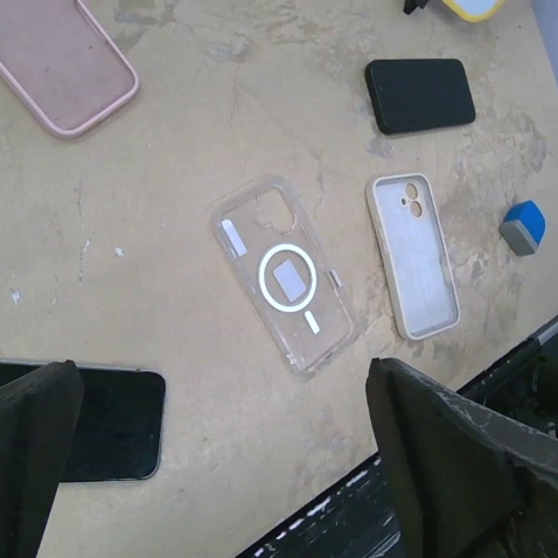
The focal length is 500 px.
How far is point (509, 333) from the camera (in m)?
0.535
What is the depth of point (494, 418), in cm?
9.6
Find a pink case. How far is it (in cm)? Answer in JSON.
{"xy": [42, 41], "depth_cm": 32.6}
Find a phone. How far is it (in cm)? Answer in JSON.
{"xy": [114, 452], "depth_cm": 31.1}
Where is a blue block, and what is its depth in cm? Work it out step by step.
Position in the image: (523, 227)
Edges: (511, 209), (538, 246)
Size in pixels = sqrt((538 - 511)**2 + (246 - 209)**2) = 46 px
True size ~ 4.9 cm
Depth = focal length * true size / size in pixels = 500 * 4.9 / 46 = 53.3 cm
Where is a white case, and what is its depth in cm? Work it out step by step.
Position in the image: (399, 197)
Edges: (395, 176), (433, 334)
Size in pixels = sqrt((433 - 395)**2 + (334 - 176)**2) = 163 px
True size ~ 15.3 cm
Depth = focal length * true size / size in pixels = 500 * 15.3 / 163 = 46.9 cm
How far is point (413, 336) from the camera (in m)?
0.451
